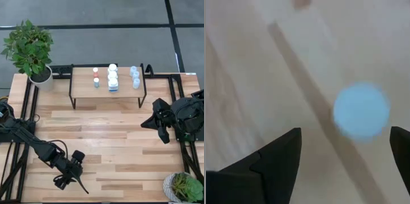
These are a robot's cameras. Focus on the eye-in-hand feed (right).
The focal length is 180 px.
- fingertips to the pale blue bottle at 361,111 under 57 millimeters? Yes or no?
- Yes.
